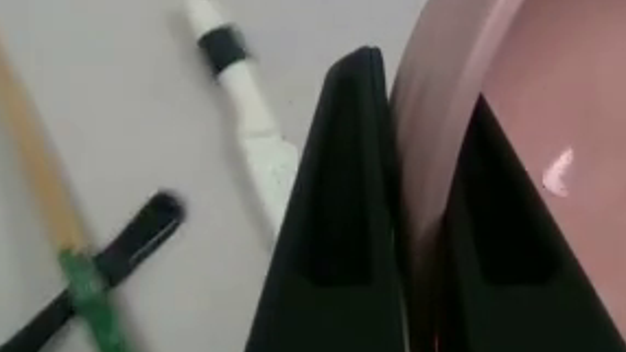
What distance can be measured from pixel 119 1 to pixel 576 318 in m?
0.39

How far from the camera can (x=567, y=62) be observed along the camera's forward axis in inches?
5.69

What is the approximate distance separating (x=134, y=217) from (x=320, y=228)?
26.0 cm

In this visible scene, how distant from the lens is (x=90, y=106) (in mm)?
373

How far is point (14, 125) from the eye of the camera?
353 millimetres

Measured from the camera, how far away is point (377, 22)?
42.6 centimetres

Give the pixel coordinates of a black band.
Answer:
(224, 51)

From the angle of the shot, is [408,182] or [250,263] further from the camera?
[250,263]

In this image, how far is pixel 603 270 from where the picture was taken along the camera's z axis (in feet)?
0.51

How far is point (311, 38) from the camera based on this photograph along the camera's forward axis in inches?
16.30

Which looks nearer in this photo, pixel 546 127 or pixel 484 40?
pixel 484 40

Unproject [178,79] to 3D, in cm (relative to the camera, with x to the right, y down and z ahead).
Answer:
(-7.3, -5.3, 38.7)

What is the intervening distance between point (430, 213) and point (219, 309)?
248mm

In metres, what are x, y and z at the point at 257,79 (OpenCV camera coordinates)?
(-0.030, -0.052, 0.384)

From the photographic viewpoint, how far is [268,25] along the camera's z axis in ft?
1.36

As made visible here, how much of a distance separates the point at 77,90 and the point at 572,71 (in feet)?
0.96

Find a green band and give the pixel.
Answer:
(103, 326)

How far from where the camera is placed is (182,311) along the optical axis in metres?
0.32
